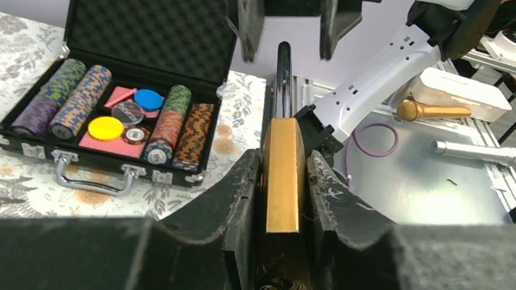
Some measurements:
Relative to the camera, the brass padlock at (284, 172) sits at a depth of 11 centimetres.
